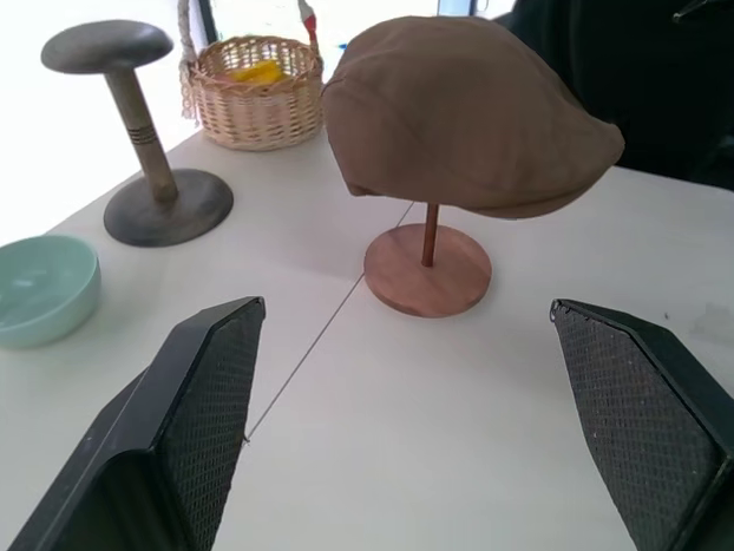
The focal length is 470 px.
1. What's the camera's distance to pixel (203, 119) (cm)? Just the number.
67.1
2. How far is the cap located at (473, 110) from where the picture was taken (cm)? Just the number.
30.5
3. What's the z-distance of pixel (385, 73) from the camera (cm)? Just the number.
31.0
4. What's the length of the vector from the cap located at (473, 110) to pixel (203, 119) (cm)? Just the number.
49.2
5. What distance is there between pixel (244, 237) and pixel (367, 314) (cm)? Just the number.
18.2
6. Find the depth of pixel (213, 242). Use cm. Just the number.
53.2
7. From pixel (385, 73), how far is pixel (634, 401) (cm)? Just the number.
28.3
